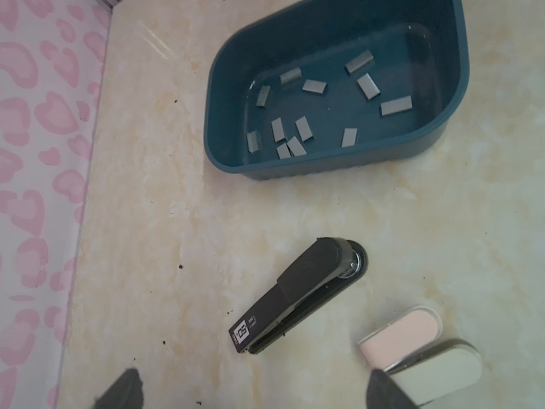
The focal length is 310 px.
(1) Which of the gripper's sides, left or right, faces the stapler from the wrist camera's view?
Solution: Right
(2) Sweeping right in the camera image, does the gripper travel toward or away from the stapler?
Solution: Toward
